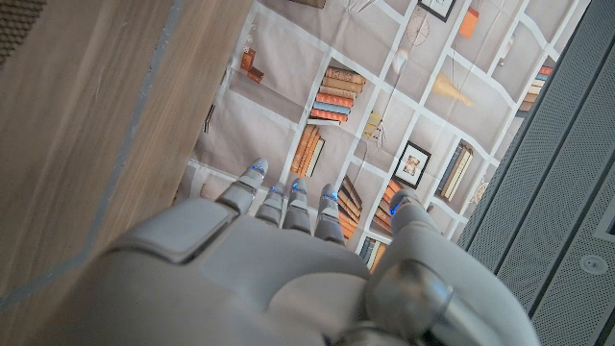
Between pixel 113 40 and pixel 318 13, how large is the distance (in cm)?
45.8

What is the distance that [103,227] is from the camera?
28.2 cm

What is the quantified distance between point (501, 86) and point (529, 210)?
36.42 inches

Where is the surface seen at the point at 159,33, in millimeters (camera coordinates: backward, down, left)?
(-237, -152, 168)

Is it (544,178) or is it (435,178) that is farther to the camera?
(544,178)

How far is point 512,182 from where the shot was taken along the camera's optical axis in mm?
1290

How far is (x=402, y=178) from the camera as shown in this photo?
649 millimetres

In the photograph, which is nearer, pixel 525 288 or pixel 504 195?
pixel 525 288

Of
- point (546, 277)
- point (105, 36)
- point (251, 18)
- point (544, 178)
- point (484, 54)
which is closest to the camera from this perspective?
point (105, 36)

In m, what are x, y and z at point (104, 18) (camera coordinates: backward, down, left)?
(-0.170, -0.119, 0.164)

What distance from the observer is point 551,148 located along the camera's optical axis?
3.929ft

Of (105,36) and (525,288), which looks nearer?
(105,36)

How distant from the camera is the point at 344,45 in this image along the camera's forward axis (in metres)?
0.538

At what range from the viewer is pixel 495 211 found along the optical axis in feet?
4.307

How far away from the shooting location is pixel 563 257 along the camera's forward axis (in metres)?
1.004

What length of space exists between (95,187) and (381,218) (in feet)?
2.085

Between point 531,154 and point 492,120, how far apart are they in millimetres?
951

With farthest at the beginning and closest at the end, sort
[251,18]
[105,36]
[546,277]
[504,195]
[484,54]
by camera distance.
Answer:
[504,195]
[546,277]
[484,54]
[251,18]
[105,36]

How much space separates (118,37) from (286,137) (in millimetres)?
384

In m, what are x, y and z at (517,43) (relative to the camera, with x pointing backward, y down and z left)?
(-0.620, -0.367, -0.598)

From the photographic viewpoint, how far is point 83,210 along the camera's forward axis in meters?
0.233

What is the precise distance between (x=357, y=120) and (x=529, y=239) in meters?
1.245

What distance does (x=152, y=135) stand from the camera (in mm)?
307
